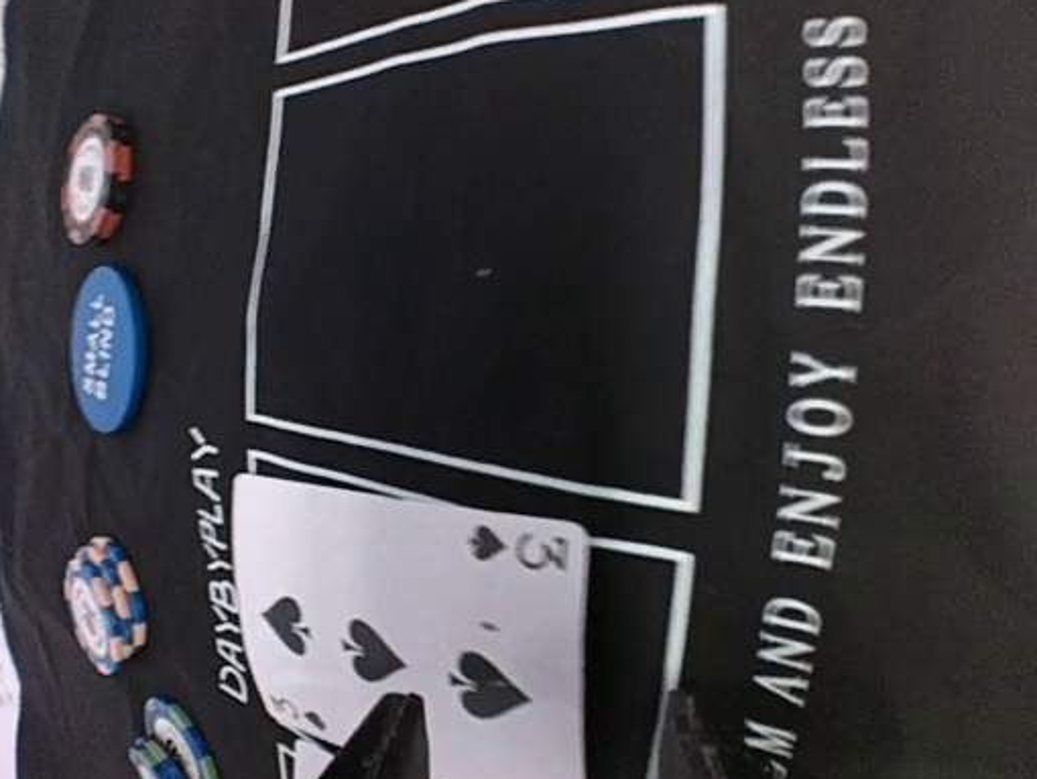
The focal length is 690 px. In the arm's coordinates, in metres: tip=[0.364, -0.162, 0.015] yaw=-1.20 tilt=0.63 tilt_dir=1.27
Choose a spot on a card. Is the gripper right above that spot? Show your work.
Card: pixel (371, 594)
Where the gripper would land: (576, 695)
Offset right in the picture ≈ -0.042 m
Offset up in the picture ≈ 0.009 m
Picture right, in the arm's axes = (cos(yaw), sin(yaw)) = (cos(-1.20), sin(-1.20)) = (0.362, -0.932)
Picture up, in the arm's axes = (-sin(yaw), cos(yaw)) = (0.932, 0.362)
Move = offset right * picture right + offset up * picture up = -0.042 * (0.362, -0.932) + 0.009 * (0.932, 0.362) = (-0.007, 0.042) m
Goal = tip + move = (0.364, -0.162) + (-0.007, 0.042) = (0.357, -0.120) m
Distance to move = sqrt((-0.007)^2 + 0.042^2) = 0.043 m
Lined up (within 0.02 m)? 0.043 >= 0.02, so no
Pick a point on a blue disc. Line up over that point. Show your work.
Blue disc: pixel (108, 322)
Where the gripper would land: (576, 695)
Offset right in the picture ≈ -0.145 m
Offset up in the picture ≈ 0.062 m
Picture right, in the arm's axes = (cos(yaw), sin(yaw)) = (cos(-1.20), sin(-1.20)) = (0.362, -0.932)
Picture up, in the arm's axes = (-sin(yaw), cos(yaw)) = (0.932, 0.362)
Move = offset right * picture right + offset up * picture up = -0.145 * (0.362, -0.932) + 0.062 * (0.932, 0.362) = (0.005, 0.158) m
Goal = tip + move = (0.364, -0.162) + (0.005, 0.158) = (0.369, -0.004) m
Distance to move = sqrt(0.005^2 + 0.158^2) = 0.158 m
Lined up already (within 0.02 m)? 0.158 >= 0.02, so no
